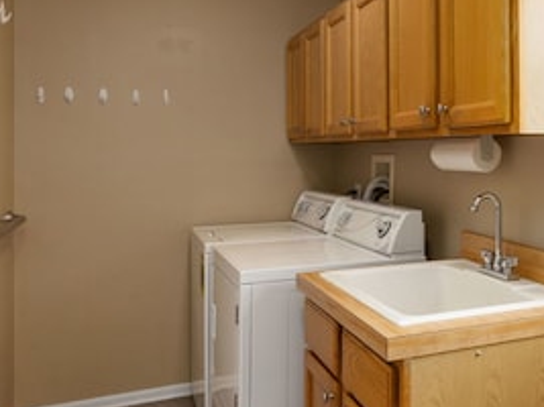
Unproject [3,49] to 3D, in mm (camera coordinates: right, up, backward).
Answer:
(-1182, 725, -3068)

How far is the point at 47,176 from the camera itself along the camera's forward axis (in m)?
3.44

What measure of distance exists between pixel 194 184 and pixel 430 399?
2.40 meters

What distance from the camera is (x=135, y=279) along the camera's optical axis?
11.7 feet

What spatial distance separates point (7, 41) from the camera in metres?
3.16

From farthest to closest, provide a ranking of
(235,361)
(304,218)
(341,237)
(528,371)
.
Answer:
1. (304,218)
2. (341,237)
3. (235,361)
4. (528,371)

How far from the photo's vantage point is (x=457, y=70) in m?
1.63

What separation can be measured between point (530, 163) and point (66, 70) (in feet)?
8.28

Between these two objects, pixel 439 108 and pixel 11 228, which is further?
pixel 11 228

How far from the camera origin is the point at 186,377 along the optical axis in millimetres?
3672

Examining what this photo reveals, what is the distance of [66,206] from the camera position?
3.47 metres

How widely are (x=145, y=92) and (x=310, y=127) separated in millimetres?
962

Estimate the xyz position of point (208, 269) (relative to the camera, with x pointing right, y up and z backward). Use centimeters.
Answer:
(-24, -28, -279)

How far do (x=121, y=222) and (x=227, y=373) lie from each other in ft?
4.37

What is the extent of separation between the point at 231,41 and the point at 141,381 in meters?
1.95

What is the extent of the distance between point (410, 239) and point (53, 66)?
213 centimetres

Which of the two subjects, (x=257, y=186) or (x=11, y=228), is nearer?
(x=11, y=228)

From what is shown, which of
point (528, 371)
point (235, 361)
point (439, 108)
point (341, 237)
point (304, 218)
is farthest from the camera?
point (304, 218)

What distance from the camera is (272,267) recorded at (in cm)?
223

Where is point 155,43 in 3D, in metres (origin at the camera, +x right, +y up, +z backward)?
(-0.61, 0.90, -3.48)

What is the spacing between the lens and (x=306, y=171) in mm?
3728

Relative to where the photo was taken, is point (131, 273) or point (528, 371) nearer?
point (528, 371)

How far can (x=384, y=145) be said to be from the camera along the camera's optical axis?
3071 millimetres
